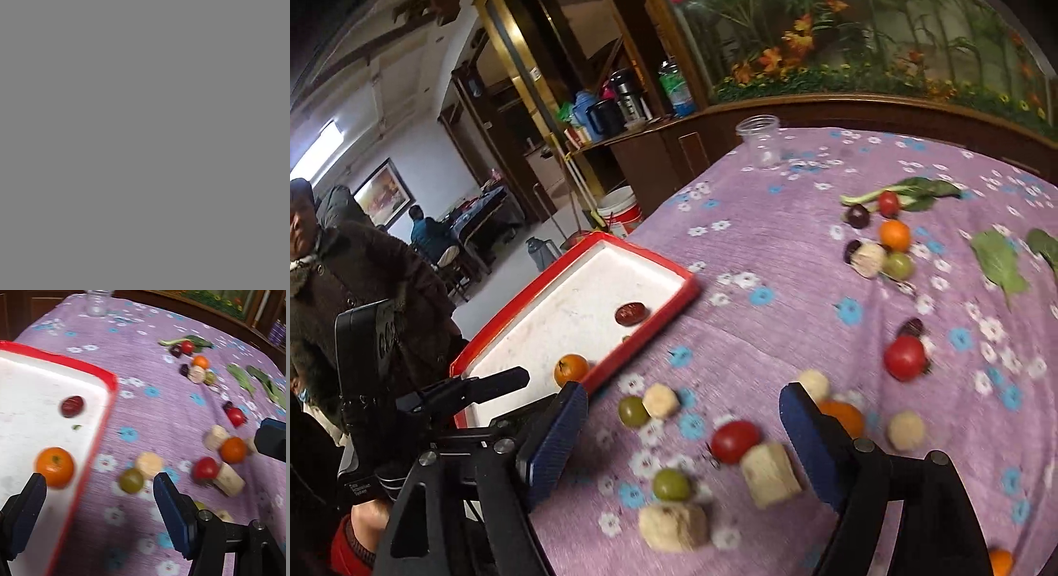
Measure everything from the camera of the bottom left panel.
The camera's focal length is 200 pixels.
Find the depth of pixel (48, 490). Use cm. Reply in plain English.
Answer:
Depth: 15.3 cm.
How far into the scene is the dark red fruit at (72, 406), counting from the camera (cm)? Reply in plain English.
Answer:
Somewhere near 20.3 cm.
distance from camera to pixel (225, 409) (cm)? Reply in plain English.
Answer:
Pixel (225, 409) sits about 31.9 cm away.
Does pixel (20, 426) fall at a range of less than 40 cm from the camera? Answer yes or no.
Answer:
Yes.
How far is the dark red fruit at (72, 406) to pixel (48, 490) (cm)? Reply in plain English.
Answer:
Best guess: 9.5 cm.
Pixel (49, 358) or pixel (253, 398): which one is farther away from the camera? Reply in plain English.
Answer:
It would be pixel (253, 398).
